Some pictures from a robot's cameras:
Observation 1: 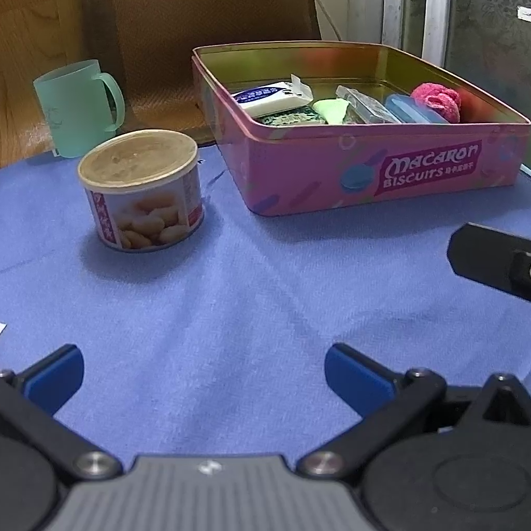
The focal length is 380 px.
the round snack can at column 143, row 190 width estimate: 73 millimetres
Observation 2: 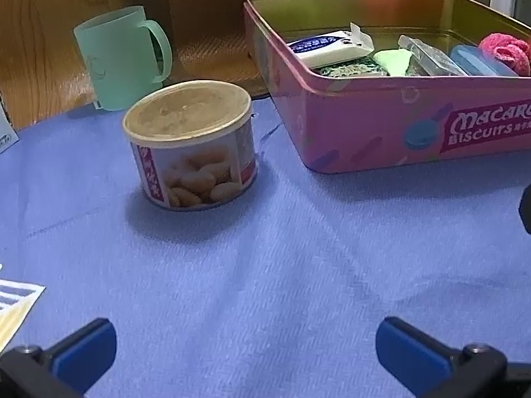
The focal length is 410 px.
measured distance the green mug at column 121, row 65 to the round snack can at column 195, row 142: 213 millimetres
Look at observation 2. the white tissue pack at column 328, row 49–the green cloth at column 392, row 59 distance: 61 millimetres
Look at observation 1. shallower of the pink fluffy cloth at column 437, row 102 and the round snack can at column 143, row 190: The round snack can
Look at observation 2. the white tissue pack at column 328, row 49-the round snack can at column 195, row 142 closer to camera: The round snack can
